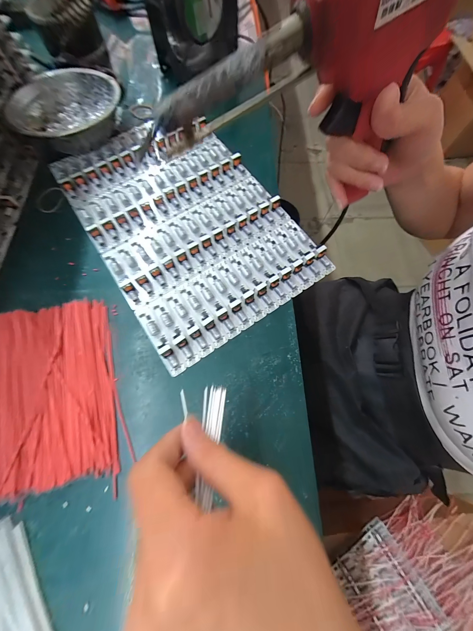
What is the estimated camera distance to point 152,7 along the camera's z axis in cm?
31.3

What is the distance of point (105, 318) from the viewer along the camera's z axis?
226 millimetres

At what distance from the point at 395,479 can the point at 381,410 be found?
0.113 metres

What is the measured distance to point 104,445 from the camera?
184mm

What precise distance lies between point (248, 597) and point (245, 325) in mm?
170

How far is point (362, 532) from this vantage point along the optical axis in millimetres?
413

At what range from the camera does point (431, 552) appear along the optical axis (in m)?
0.397

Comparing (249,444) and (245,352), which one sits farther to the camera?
(245,352)

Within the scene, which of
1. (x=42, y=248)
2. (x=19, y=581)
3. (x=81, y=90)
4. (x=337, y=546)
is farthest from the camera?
(x=337, y=546)

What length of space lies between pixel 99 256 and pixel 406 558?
0.651 meters

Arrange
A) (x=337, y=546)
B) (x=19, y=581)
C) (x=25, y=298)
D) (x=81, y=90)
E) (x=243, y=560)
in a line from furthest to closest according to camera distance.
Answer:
(x=337, y=546), (x=81, y=90), (x=25, y=298), (x=19, y=581), (x=243, y=560)

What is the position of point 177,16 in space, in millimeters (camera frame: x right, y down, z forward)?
(-82, -413, 325)

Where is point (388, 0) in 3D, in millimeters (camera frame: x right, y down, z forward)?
(73, -150, 112)

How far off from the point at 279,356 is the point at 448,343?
15.1 cm

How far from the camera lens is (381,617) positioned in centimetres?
37.1

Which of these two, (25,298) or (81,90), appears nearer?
(25,298)

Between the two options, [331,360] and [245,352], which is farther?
[331,360]

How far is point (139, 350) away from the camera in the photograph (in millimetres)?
218

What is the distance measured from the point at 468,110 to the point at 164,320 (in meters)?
1.590

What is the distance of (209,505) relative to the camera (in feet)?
0.388

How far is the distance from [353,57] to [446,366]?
0.238 m

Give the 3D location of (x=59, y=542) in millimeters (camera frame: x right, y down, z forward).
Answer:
(-129, 165, 172)

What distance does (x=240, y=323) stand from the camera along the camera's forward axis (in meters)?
0.225
